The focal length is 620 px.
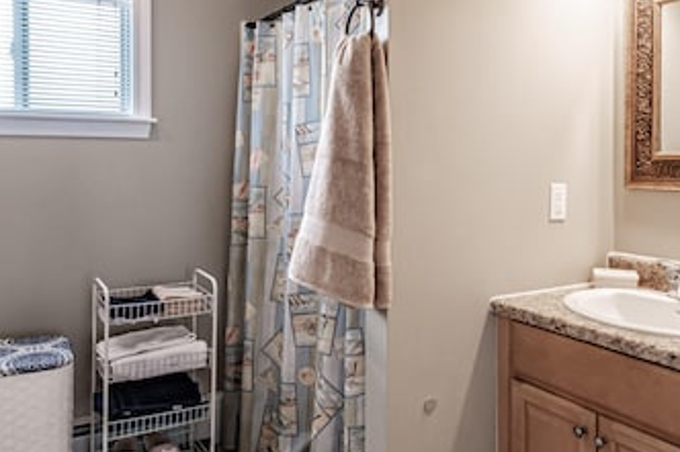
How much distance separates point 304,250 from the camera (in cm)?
173

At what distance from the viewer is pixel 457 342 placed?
1824mm

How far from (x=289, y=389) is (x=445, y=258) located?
100 cm

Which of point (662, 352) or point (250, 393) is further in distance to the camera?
point (250, 393)

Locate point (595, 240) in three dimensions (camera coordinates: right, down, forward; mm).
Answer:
(856, 43, 2088)

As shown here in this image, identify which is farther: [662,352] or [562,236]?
[562,236]

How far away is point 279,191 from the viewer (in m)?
2.55

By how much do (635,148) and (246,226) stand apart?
1.60 m

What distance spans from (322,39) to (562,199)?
992mm

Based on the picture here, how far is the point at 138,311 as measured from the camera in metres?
2.38

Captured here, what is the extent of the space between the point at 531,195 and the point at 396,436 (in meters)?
0.82

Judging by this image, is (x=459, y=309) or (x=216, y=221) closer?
(x=459, y=309)

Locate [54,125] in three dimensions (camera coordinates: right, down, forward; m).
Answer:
(-1.14, -0.40, 2.45)

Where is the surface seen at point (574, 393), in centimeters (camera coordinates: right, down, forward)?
(60, 43, 163)

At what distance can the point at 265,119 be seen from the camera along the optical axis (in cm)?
259

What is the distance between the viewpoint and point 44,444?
7.04ft

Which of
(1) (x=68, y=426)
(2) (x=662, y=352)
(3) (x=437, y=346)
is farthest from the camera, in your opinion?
(1) (x=68, y=426)

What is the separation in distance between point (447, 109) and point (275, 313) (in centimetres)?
124

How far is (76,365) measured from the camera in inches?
103

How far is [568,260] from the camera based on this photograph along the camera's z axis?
2.03 metres

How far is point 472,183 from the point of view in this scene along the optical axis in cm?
181

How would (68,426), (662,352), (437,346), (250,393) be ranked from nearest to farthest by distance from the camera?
(662,352), (437,346), (68,426), (250,393)

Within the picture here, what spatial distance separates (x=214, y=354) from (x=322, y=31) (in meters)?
1.31
